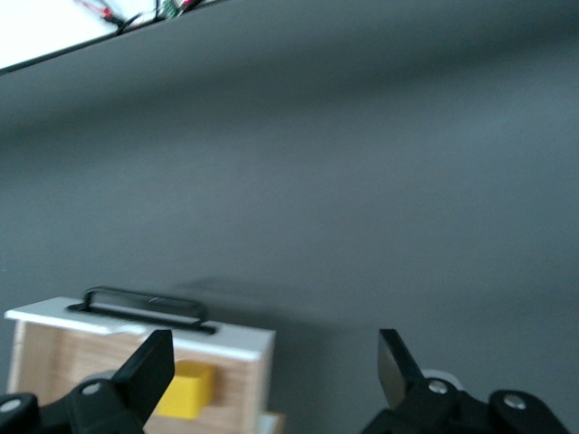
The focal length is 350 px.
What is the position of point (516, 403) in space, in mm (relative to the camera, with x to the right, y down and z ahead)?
(60, 50, 93)

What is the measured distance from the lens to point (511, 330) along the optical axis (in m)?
0.510

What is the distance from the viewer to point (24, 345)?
0.445 m

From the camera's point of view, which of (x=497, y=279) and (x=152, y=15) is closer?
(x=497, y=279)

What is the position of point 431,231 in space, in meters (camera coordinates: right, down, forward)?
(0.209, 0.019, 0.521)

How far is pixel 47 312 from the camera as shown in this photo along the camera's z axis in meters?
0.442

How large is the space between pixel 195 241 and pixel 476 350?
46.3cm

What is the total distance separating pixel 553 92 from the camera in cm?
49.2

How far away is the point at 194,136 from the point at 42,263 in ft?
1.171

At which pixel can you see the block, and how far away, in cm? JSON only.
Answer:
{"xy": [185, 390], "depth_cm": 42.0}

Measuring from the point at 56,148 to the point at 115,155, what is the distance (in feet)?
0.368

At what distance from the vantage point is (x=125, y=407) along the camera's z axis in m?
0.092

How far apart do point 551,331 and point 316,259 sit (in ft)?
1.166

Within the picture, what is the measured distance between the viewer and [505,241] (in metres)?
0.507

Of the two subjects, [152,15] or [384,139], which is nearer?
[384,139]

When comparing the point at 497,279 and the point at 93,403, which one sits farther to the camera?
the point at 497,279

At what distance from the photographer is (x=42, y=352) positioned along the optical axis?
471 millimetres

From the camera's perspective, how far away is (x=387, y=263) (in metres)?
0.531
